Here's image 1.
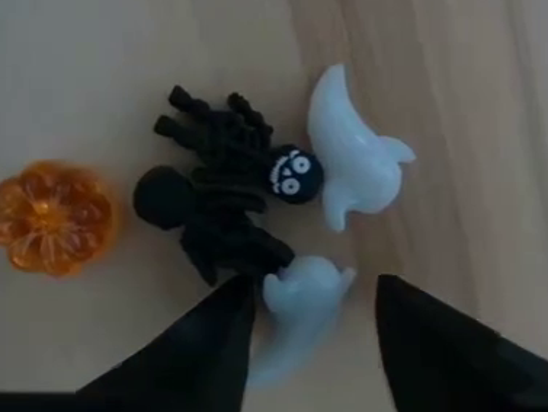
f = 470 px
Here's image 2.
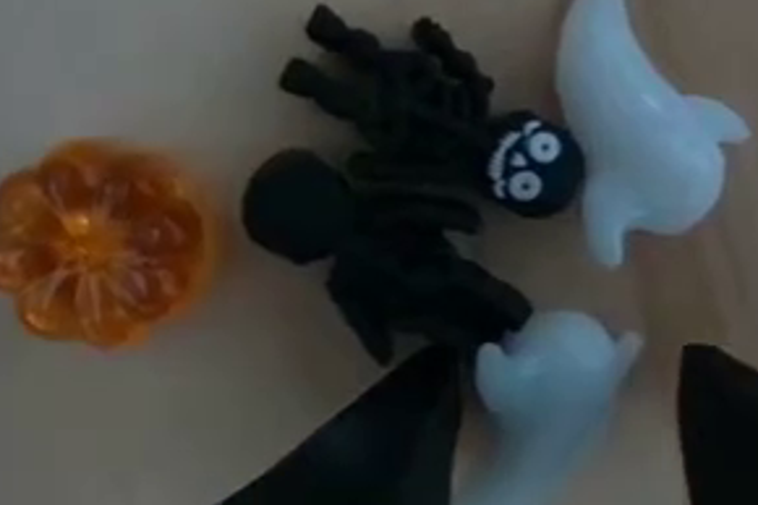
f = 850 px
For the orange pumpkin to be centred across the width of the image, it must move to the right.
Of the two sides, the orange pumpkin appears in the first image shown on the left.
